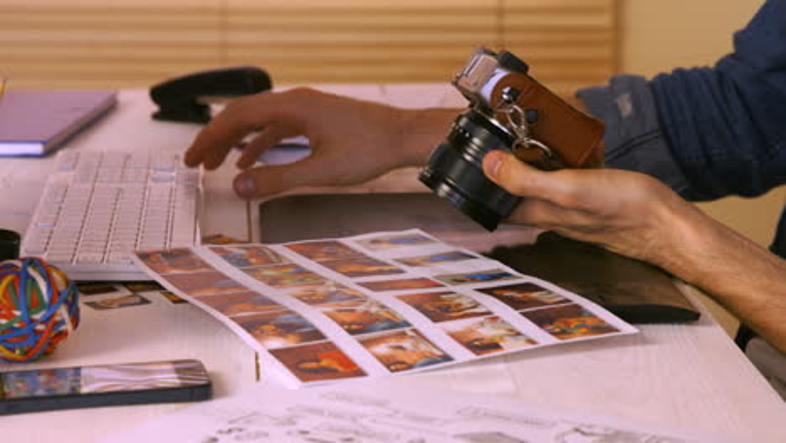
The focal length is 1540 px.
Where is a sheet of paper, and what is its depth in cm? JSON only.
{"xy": [375, 304], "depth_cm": 92.5}
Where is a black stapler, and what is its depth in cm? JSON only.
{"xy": [202, 88], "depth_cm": 140.6}
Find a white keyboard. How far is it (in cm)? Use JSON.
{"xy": [113, 212], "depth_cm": 107.1}
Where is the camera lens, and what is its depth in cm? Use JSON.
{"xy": [469, 171], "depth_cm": 95.9}
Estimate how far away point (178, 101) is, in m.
1.41
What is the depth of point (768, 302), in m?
0.97
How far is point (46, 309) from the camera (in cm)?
85.5
